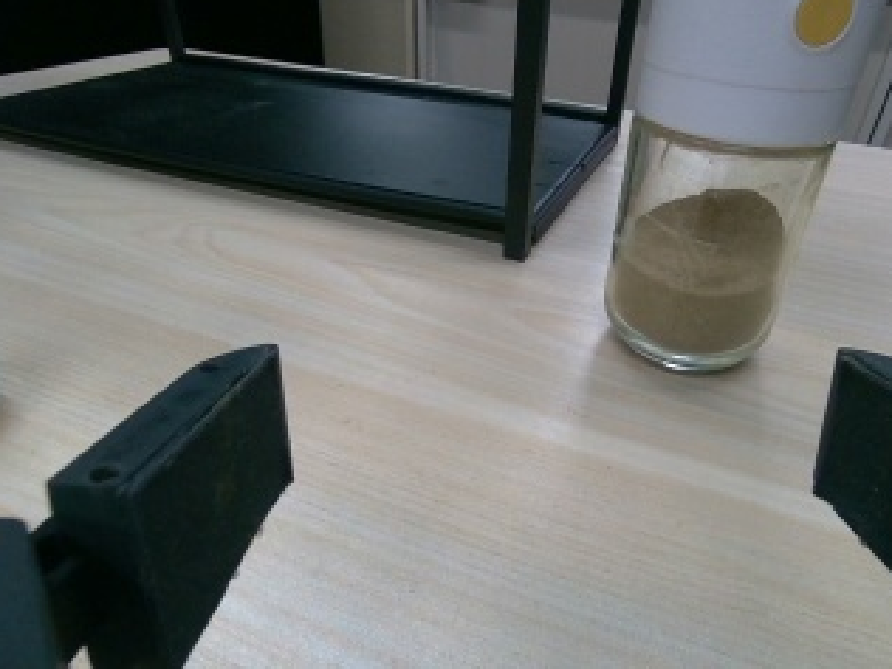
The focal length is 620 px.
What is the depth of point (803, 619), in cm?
14.1
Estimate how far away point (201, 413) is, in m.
0.07
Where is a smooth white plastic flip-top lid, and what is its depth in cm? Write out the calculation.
Position in the image: (755, 55)
Edges: (642, 69), (859, 69)
Size in the image = 859 - 642 = 217 px
Physical size: about 5.5 cm
Distance = focal length * physical size / size in the image = 620 * 5.5 / 217 = 15.7 cm
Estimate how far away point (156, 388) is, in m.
0.20
